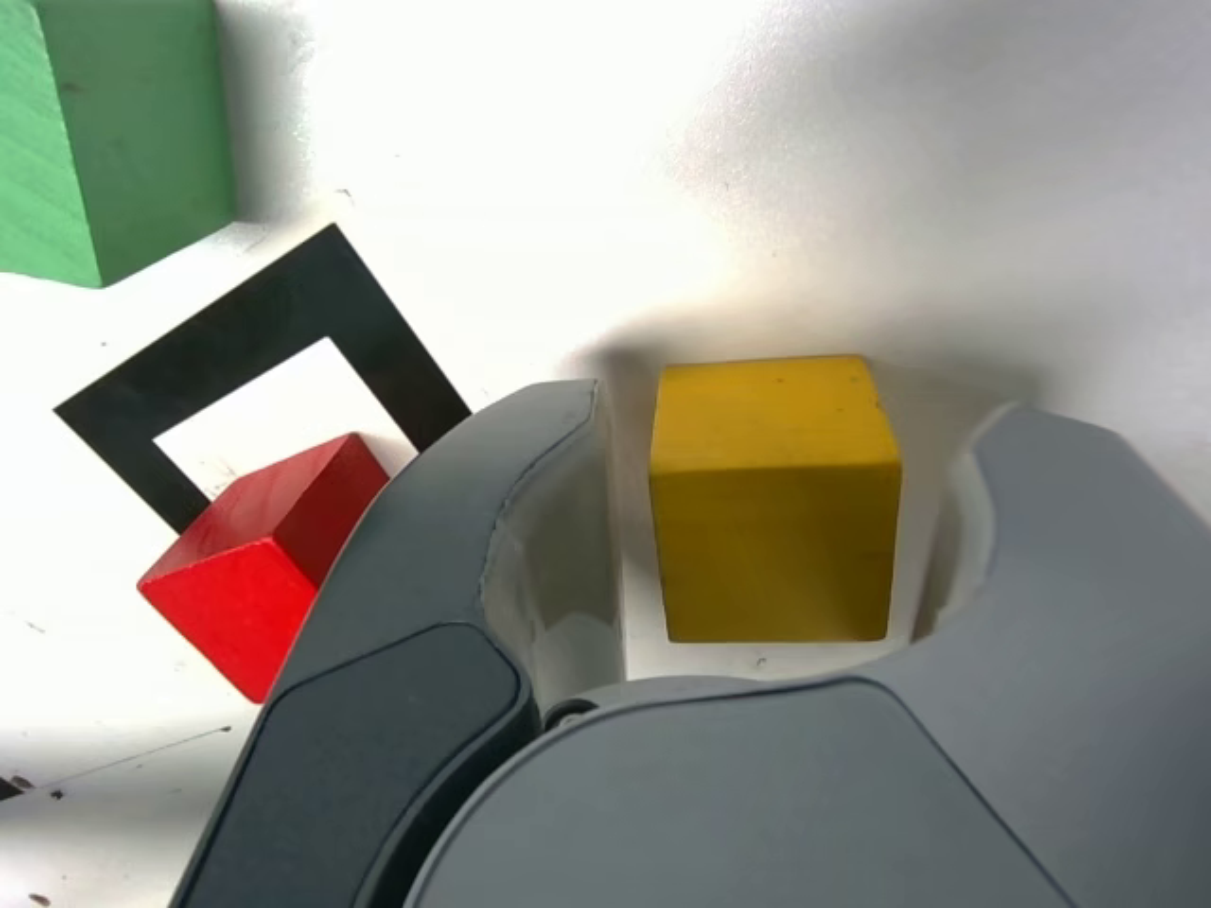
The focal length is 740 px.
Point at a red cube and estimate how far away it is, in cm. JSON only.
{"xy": [241, 576], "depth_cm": 14.9}
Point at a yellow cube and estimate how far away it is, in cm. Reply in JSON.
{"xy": [776, 454], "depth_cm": 11.6}
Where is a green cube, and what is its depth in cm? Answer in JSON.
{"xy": [116, 152], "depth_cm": 11.4}
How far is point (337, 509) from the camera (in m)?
0.161
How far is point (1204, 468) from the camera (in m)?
0.152
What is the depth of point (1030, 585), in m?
0.069
